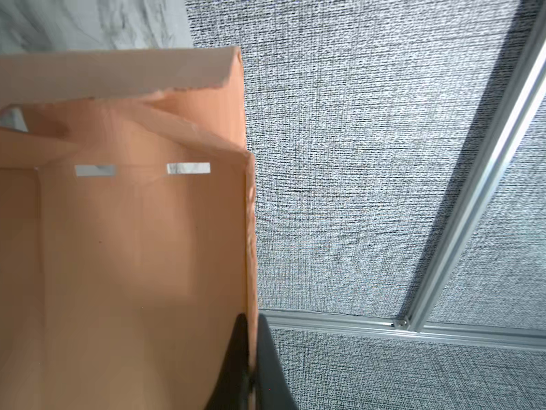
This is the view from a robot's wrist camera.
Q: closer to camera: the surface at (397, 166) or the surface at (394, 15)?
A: The surface at (394, 15)
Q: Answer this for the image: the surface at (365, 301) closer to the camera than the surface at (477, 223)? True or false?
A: False
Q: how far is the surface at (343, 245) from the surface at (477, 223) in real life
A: 24.7 cm
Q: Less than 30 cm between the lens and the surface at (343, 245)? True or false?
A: False
